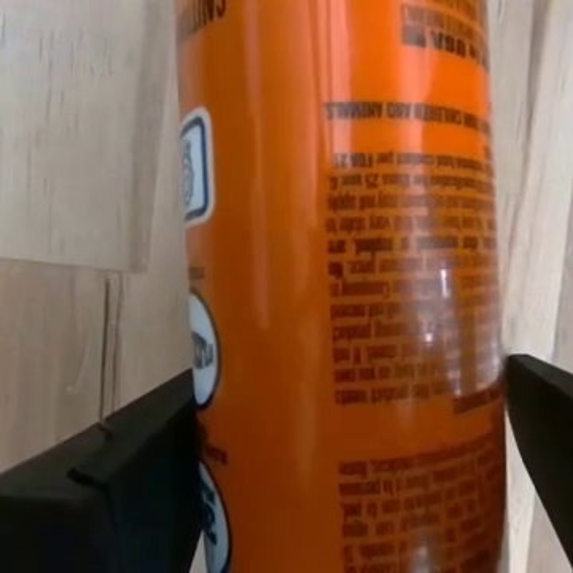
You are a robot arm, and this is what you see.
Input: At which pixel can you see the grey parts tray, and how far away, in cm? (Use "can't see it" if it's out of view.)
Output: can't see it
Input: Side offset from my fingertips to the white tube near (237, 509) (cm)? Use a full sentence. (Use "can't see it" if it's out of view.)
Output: can't see it
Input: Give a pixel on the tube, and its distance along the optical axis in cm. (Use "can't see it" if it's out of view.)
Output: (343, 239), 7.2 cm
